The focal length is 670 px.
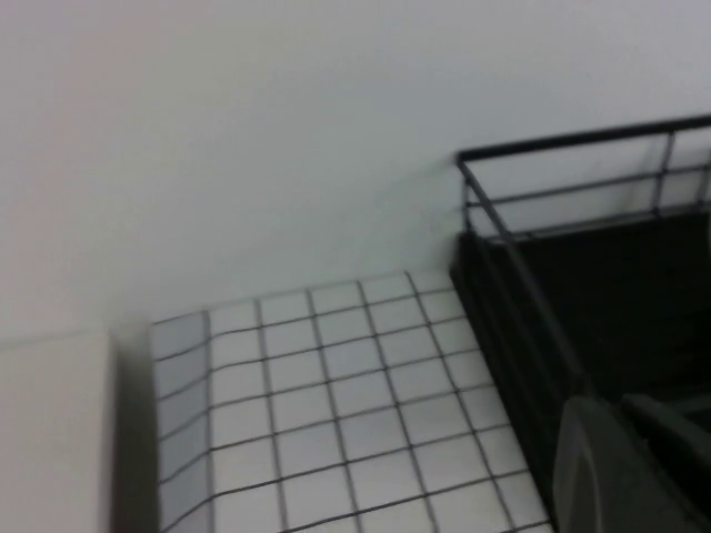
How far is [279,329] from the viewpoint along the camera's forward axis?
0.63 m

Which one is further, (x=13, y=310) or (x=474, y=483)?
(x=13, y=310)

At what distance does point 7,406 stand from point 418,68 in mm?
445

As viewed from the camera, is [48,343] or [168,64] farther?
[48,343]

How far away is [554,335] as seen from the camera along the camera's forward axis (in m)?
0.41

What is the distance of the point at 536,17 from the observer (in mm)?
524

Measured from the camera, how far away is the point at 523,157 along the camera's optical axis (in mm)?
617

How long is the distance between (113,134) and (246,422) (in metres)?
0.25

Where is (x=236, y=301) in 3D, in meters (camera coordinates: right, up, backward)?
(-0.119, -0.028, -0.660)

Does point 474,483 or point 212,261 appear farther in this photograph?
point 212,261

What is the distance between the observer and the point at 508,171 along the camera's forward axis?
2.047 feet

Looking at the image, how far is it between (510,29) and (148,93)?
0.917 feet

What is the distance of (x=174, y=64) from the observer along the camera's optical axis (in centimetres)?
49.4

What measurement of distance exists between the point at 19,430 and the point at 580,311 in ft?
1.60

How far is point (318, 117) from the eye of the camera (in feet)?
1.78

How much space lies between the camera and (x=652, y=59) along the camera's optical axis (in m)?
0.57

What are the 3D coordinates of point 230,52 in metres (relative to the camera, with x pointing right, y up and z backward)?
(-0.093, 0.161, -0.495)

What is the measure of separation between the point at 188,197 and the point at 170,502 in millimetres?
243

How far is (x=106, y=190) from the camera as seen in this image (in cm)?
55.0

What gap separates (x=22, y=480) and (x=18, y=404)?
0.273ft

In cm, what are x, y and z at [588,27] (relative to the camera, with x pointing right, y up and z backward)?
(18.1, 19.4, -53.8)
